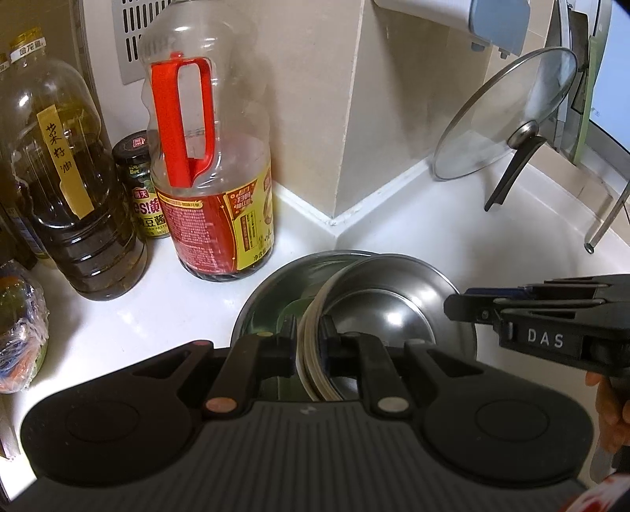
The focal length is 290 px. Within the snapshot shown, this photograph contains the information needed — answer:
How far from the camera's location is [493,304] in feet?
0.485

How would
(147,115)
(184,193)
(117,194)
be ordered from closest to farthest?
(184,193), (117,194), (147,115)

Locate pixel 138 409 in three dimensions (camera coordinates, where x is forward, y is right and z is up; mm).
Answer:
(52, -39, -37)

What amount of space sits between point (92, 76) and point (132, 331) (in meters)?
0.291

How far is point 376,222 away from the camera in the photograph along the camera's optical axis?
35.6 cm

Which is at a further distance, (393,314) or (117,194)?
(117,194)

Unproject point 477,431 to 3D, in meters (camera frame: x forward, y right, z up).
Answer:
(0.044, 0.035, -0.038)

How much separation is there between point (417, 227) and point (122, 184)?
1.267 feet

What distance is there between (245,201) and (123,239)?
0.150 metres

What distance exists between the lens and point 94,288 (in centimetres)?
26.0

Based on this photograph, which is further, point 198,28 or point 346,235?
point 346,235

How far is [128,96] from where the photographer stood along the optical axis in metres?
0.267

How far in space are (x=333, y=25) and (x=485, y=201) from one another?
0.432 meters

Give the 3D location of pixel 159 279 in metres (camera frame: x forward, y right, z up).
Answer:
(0.308, -0.174, -0.036)

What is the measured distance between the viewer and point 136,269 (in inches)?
11.68

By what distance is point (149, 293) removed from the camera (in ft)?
0.966

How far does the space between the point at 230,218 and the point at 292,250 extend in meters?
0.119

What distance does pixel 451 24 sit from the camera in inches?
4.93

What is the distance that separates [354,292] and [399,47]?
21.2 cm

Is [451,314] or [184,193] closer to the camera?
[451,314]

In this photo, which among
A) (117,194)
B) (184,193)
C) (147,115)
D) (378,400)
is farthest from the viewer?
(147,115)

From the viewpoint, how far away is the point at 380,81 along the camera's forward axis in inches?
8.55

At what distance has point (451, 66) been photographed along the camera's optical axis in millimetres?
294
